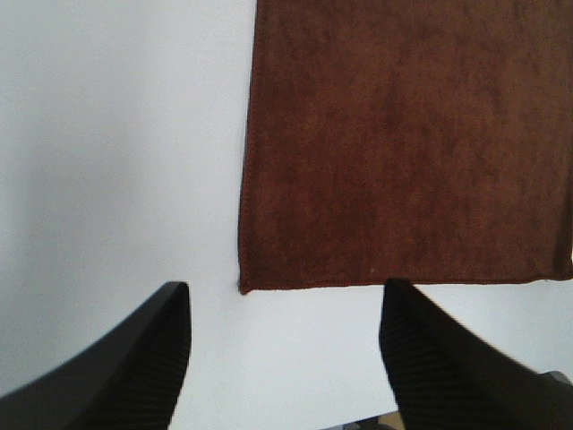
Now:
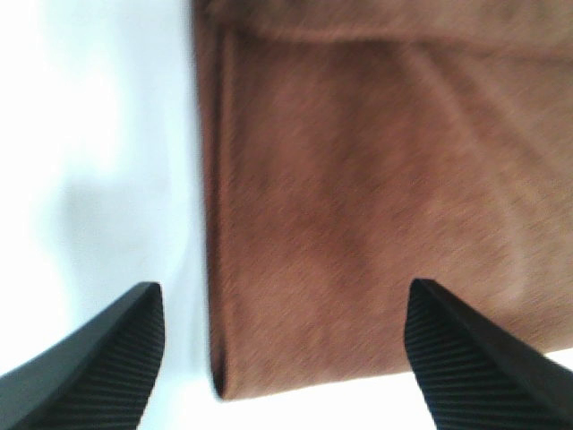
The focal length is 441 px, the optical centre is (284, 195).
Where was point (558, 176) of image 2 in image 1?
out of view
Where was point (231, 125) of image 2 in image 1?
out of view
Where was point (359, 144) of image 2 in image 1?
out of view
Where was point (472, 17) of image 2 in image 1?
out of view
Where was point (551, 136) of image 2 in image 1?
out of view
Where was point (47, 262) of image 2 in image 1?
out of view
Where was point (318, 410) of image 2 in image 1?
out of view
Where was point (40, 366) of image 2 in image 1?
on the gripper
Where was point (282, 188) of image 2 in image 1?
out of view
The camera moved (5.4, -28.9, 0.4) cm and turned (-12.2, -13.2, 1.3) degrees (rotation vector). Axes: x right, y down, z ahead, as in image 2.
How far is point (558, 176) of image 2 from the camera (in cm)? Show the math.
Same point in image 1: out of view, so can't triangulate
Estimated depth ≈ 23.1 cm
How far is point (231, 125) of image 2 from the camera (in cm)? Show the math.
Same point in image 1: out of view, so can't triangulate
Estimated depth ≈ 17.2 cm
